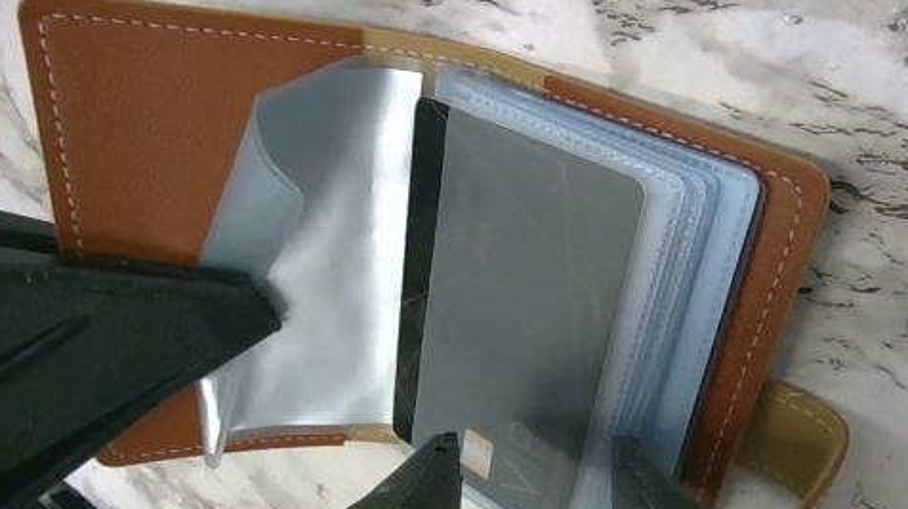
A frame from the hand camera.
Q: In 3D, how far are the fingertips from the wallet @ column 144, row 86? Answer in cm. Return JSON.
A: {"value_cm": 10.0}
